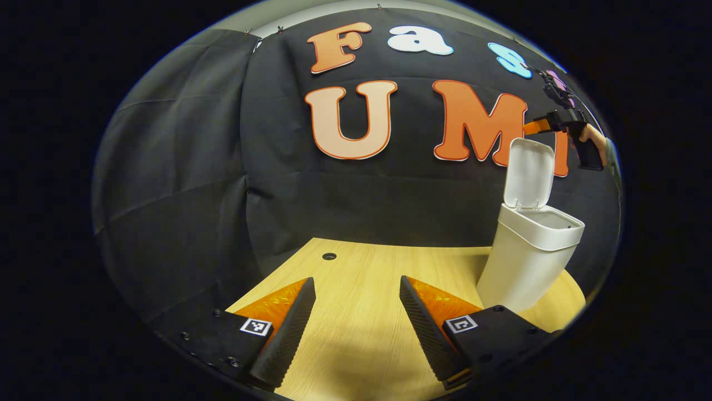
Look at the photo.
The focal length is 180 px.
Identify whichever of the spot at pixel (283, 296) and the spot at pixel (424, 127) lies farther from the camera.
The spot at pixel (424, 127).
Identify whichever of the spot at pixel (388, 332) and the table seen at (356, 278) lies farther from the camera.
The table seen at (356, 278).
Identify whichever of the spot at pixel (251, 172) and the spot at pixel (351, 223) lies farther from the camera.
The spot at pixel (351, 223).
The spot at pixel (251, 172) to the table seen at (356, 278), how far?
~53.0 cm.
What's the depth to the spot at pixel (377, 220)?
~61.8 cm.
